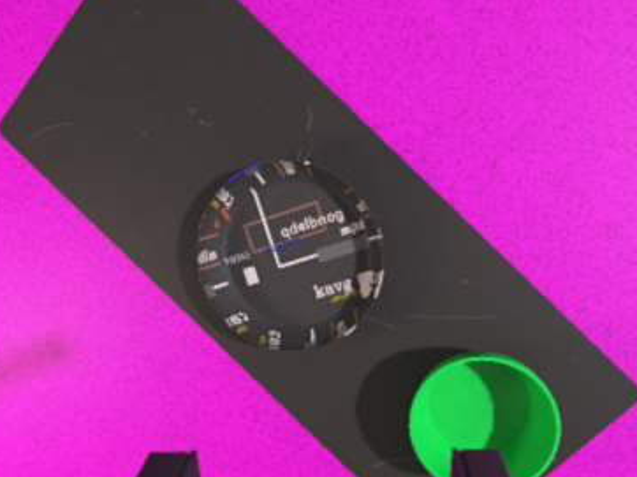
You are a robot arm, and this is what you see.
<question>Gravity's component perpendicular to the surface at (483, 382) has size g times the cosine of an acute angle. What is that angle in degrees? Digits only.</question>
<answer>0</answer>
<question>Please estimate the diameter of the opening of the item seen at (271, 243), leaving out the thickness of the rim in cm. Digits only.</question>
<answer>14</answer>
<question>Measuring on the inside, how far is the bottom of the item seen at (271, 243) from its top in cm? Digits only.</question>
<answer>2</answer>
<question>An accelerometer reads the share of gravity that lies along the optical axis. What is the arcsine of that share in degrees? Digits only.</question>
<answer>76</answer>
